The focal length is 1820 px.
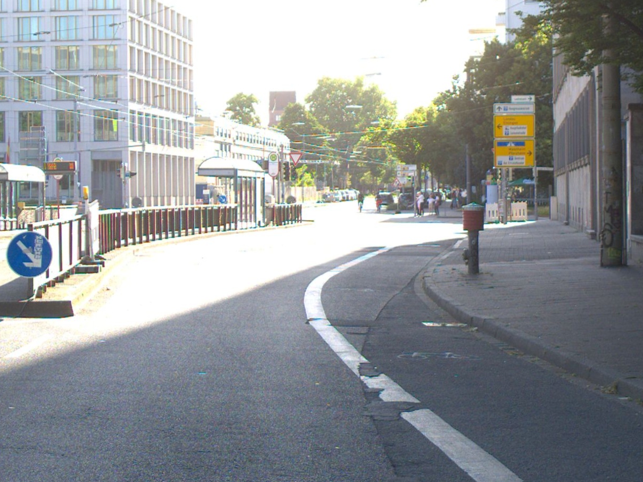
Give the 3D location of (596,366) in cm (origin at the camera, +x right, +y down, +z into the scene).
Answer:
(247, 113, 1654)

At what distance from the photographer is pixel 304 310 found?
25.2m

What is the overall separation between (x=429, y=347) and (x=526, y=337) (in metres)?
1.33

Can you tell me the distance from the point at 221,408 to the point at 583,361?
486 cm

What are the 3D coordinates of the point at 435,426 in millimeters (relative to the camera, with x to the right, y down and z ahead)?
(786, 1277, 12689)

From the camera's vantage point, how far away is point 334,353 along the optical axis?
18536mm

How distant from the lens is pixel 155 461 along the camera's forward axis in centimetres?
1075

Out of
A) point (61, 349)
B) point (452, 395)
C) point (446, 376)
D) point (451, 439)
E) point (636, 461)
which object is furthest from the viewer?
point (61, 349)

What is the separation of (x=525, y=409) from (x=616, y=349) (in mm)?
4148

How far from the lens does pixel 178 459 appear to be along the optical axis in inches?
423

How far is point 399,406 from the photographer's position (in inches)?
547

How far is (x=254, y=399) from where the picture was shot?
46.5ft

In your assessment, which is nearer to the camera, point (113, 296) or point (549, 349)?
point (549, 349)

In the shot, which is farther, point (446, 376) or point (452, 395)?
point (446, 376)

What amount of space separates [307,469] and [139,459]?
103cm

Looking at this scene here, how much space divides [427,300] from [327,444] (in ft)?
54.5

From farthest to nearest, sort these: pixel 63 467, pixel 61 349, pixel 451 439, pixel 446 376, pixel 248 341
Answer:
pixel 248 341 → pixel 61 349 → pixel 446 376 → pixel 451 439 → pixel 63 467

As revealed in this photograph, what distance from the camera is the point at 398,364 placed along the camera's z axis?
1762 centimetres

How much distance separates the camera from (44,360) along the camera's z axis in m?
16.6

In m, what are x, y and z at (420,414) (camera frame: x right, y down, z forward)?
(0.73, 1.27, 13.50)

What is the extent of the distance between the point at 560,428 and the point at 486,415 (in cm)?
80

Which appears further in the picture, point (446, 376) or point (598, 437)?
point (446, 376)

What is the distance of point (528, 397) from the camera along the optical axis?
14708 mm
